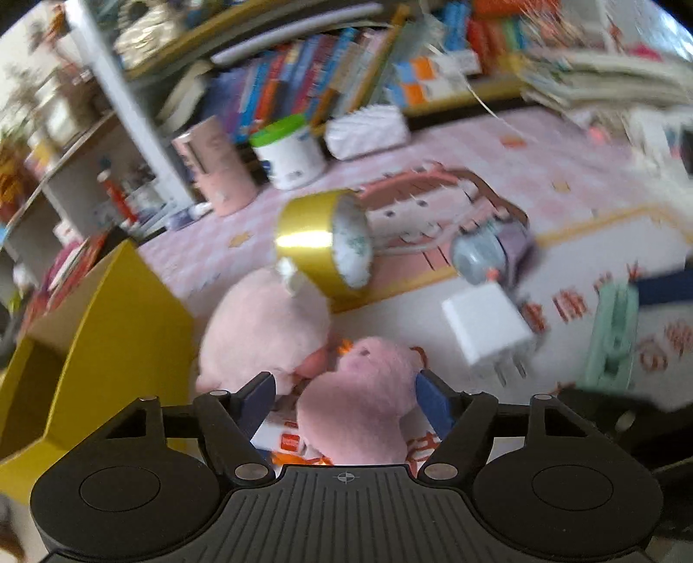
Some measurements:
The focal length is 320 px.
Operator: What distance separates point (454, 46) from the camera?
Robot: 442 millimeters.
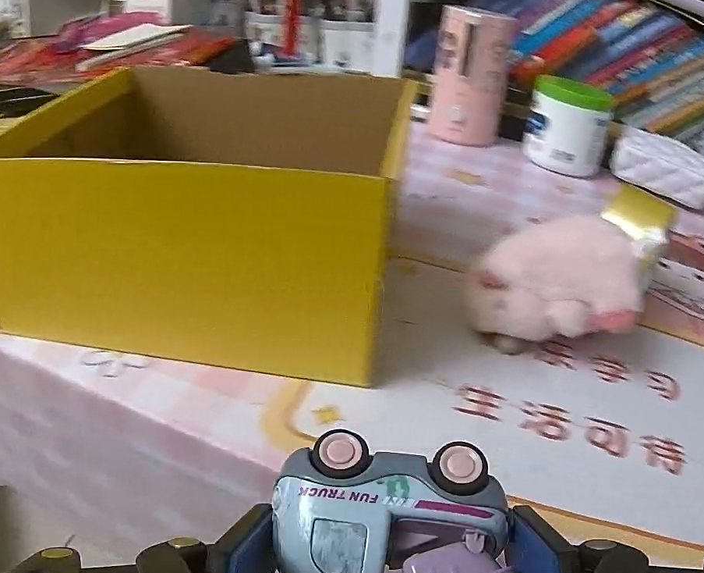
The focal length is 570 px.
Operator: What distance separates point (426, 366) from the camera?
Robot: 322 millimeters.
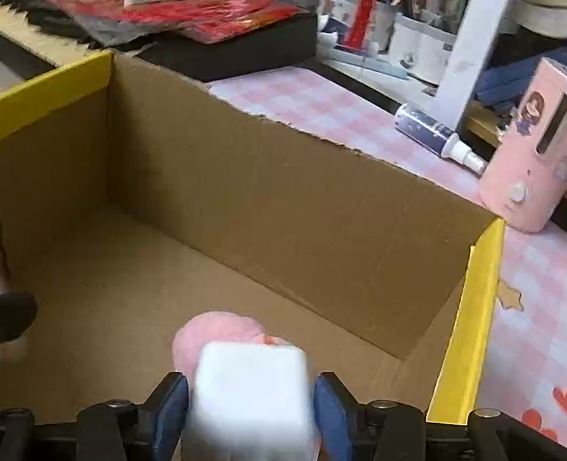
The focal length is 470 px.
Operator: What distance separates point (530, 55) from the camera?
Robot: 503 millimeters.
